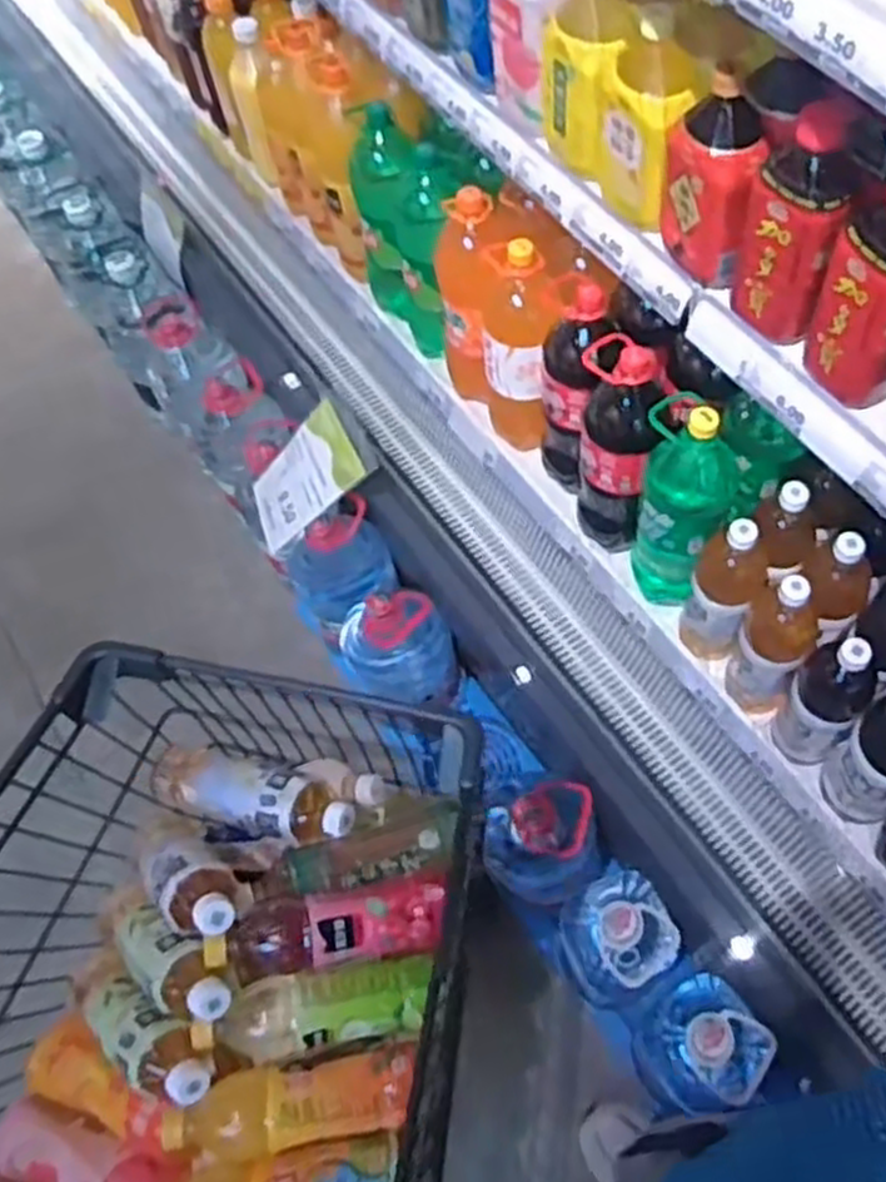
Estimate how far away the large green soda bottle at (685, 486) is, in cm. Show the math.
Endpoints: (700, 398), (671, 606)
Physical size ≈ 24.4 cm
Size in pixels = sqrt((700 - 671)^2 + (606 - 398)^2) = 210 px
Focal length ≈ 940 px
Distance = focal length * physical size / size in pixels = 940 * 24.4 / 210 = 109.2 cm
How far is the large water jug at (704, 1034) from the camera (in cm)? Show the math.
Endpoints: (630, 1045), (778, 1045)
Physical size ≈ 18.3 cm
Size in pixels = 778 - 630 = 148 px
Distance = focal length * physical size / size in pixels = 940 * 18.3 / 148 = 116.2 cm
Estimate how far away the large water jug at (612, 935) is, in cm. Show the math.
Endpoints: (572, 977), (660, 898)
Physical size ≈ 15.5 cm
Size in pixels = sqrt((660 - 572)^2 + (977 - 898)^2) = 118 px
Distance = focal length * physical size / size in pixels = 940 * 15.5 / 118 = 123.5 cm
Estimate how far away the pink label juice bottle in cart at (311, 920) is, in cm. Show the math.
Endpoints: (205, 951), (445, 907)
Physical size ≈ 21.1 cm
Size in pixels = sqrt((445 - 205)^2 + (951 - 907)^2) = 244 px
Distance = focal length * physical size / size in pixels = 940 * 21.1 / 244 = 81.3 cm
